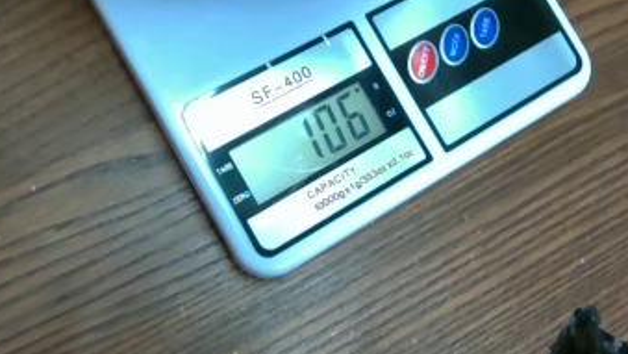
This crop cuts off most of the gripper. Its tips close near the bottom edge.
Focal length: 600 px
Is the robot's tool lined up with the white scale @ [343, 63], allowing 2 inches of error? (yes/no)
Yes.
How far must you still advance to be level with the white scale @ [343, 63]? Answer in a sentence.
I'd say 5.0 inches.
